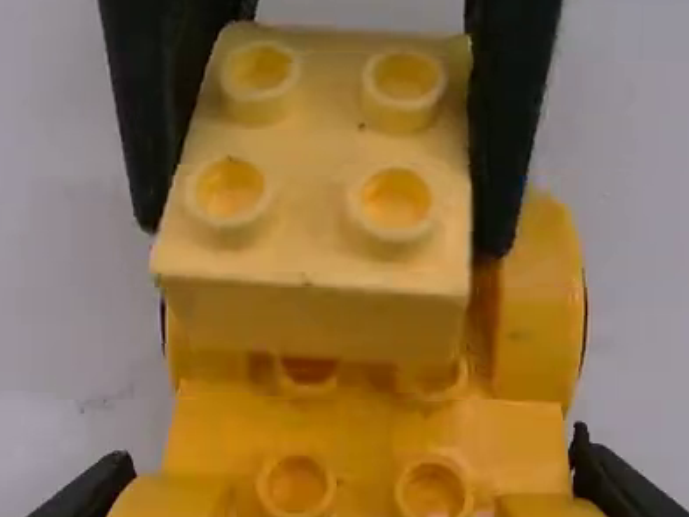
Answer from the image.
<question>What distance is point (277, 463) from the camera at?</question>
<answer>About 8.3cm.</answer>
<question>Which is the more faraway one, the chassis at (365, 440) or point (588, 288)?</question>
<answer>Point (588, 288).</answer>
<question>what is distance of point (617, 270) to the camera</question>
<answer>About 12.9cm.</answer>
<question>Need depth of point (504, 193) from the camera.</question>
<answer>About 7.3cm.</answer>
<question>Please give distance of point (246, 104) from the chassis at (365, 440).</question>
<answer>About 4.4cm.</answer>
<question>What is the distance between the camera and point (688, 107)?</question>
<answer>About 15.8cm.</answer>
